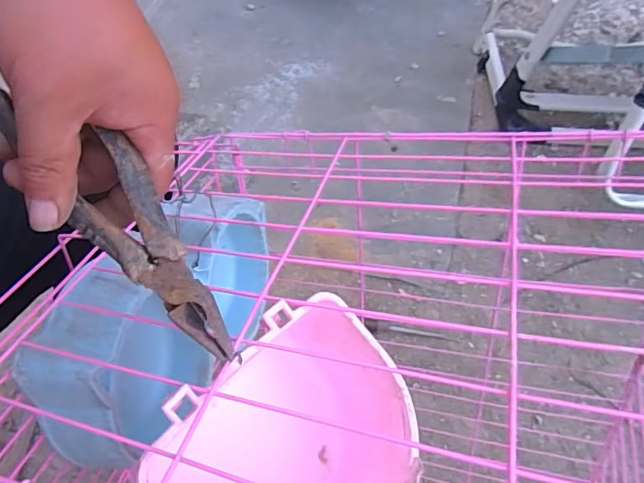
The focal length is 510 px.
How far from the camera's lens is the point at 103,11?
0.648 ft

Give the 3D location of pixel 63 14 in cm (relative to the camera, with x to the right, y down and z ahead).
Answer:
(-10.4, -9.1, 18.9)

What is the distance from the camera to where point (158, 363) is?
28.8cm

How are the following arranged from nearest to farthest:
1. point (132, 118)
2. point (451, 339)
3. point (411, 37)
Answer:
point (132, 118) < point (451, 339) < point (411, 37)

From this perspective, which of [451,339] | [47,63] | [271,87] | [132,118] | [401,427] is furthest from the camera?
[271,87]

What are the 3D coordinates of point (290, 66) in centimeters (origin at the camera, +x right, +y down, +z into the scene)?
(-8.4, -41.9, 123.7)

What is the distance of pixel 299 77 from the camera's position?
1223 millimetres

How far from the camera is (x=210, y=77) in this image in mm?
1182

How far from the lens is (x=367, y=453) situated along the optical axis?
28.9 centimetres

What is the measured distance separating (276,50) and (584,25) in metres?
0.827

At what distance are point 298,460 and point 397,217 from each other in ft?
2.560

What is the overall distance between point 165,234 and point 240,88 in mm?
1019

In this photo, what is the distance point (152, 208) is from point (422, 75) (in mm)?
1137

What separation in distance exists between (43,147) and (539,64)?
3.539 ft

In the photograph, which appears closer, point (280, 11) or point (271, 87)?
point (271, 87)

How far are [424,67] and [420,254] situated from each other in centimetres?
51.5

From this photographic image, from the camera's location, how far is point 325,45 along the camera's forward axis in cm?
129.4

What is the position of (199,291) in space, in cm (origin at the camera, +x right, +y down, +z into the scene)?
(-5.8, 2.4, 23.1)

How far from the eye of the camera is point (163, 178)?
241mm

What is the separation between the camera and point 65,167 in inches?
8.05

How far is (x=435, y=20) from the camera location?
4.580 ft

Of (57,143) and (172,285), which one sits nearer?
(57,143)
